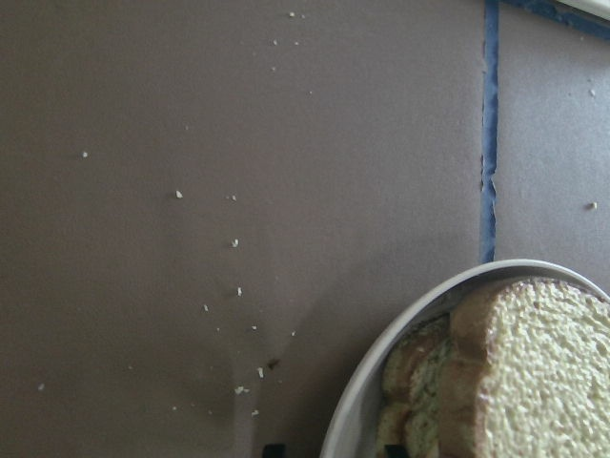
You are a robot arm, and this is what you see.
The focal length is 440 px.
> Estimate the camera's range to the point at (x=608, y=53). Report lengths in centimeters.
26.9 cm
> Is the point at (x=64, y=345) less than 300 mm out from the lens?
Yes
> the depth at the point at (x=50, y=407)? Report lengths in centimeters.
14.9 cm
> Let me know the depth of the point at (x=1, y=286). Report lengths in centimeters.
14.6 cm
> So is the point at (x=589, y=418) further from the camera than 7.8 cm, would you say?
Yes
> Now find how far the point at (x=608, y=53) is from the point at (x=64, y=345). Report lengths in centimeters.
32.8 cm
